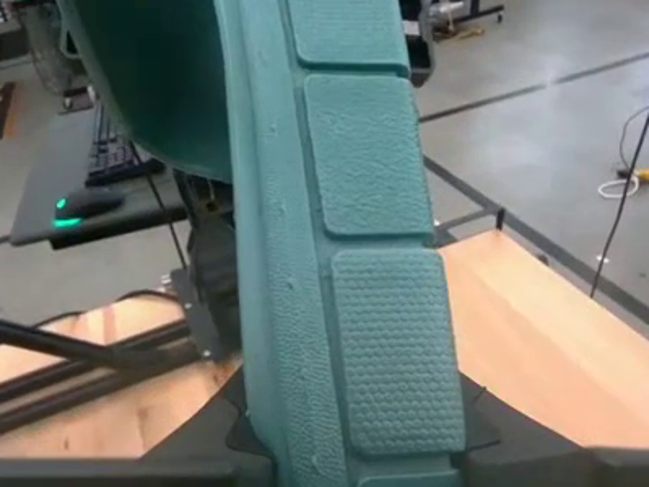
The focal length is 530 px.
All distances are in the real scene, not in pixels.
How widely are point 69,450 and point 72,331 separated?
0.722 feet

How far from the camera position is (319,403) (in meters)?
0.07

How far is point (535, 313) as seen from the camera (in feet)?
1.82

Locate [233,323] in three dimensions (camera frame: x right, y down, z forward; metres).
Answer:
(-0.127, 0.110, 0.720)

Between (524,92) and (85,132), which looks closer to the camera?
(85,132)

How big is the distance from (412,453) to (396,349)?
0.042 ft

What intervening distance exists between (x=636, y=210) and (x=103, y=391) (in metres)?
2.41

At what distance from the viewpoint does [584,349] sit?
1.685ft

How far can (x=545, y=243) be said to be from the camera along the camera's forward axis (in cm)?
227.6

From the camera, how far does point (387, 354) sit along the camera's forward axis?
0.223ft

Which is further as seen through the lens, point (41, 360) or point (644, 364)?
point (41, 360)

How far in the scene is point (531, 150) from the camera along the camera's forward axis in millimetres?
2905

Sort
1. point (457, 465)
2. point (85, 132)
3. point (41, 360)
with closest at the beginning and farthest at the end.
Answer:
point (457, 465)
point (41, 360)
point (85, 132)

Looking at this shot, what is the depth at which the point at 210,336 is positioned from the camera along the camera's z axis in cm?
71.9

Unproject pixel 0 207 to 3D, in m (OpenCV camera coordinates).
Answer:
(-1.878, -0.209, 2.909)

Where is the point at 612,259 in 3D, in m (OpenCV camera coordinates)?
(1.134, 0.065, 2.152)

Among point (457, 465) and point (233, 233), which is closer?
point (457, 465)

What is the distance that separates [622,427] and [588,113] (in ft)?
10.32

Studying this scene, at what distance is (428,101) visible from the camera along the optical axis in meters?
3.52

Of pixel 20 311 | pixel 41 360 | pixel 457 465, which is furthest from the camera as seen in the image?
pixel 20 311

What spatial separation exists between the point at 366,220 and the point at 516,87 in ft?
12.58

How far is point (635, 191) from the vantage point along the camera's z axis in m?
2.51

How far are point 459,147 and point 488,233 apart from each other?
2455 mm
